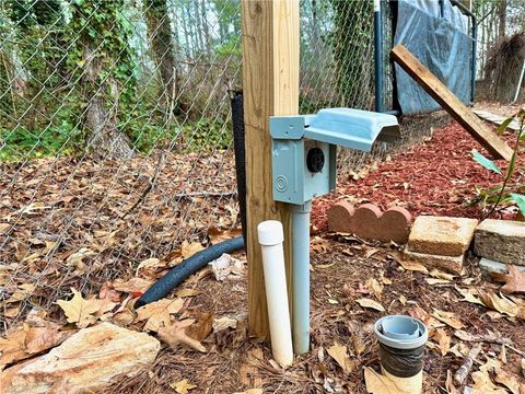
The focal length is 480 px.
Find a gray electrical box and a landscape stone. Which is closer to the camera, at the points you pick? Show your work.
Gray electrical box: at (321, 148), depth: about 97.0 cm
Landscape stone: at (371, 222), depth: about 156.4 cm
Comparison: 97.0 < 156.4
Closer: gray electrical box
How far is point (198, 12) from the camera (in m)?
1.800
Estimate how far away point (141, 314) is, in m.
1.177
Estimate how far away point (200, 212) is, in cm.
176.7
